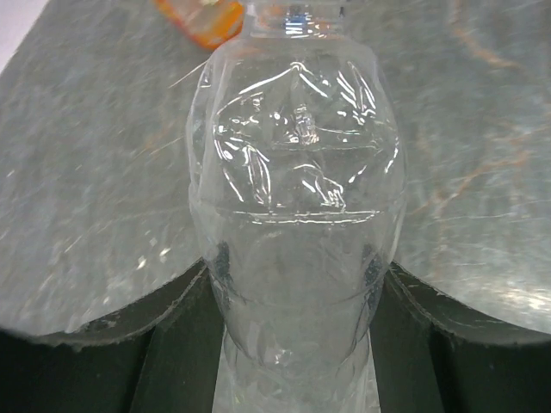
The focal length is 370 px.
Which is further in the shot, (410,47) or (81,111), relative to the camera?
(81,111)

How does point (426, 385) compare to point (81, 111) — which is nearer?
point (426, 385)

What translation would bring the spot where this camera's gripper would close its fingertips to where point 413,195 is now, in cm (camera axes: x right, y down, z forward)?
(10.8, -2.8, 15.9)

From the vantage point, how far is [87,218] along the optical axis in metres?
0.402

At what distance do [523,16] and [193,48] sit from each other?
1.172 ft

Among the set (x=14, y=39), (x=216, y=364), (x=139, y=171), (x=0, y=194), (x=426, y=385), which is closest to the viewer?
(x=426, y=385)

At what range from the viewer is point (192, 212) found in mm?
364

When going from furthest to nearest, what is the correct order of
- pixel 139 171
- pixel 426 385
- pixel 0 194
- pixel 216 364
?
pixel 0 194 → pixel 139 171 → pixel 216 364 → pixel 426 385

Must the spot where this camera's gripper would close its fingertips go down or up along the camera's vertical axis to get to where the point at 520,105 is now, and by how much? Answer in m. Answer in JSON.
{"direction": "up", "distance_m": 0.108}

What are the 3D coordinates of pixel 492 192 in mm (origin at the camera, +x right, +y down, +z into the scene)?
(176, -12, 289)

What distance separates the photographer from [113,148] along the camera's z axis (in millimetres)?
430

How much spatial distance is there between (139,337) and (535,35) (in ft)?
1.374

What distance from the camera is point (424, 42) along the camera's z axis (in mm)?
363

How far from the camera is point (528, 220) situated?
10.75 inches

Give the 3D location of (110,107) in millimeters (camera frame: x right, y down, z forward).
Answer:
(-195, -117, 457)

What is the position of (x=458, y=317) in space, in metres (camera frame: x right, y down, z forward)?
(0.039, 0.024, 0.077)

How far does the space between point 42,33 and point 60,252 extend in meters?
0.359

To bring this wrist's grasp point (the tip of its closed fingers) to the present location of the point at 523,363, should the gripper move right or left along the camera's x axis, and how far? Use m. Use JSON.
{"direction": "right", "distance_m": 0.021}

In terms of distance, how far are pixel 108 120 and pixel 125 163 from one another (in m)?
0.072

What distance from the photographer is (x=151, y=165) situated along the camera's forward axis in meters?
0.404

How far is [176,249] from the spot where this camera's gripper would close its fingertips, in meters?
0.231

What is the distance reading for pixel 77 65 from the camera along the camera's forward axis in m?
0.508

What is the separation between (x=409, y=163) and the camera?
31.9 centimetres

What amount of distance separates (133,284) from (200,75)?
0.242 meters

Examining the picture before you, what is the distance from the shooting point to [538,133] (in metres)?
0.295

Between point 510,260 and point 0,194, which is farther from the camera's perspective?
point 0,194

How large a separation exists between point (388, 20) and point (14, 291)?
18.82 inches
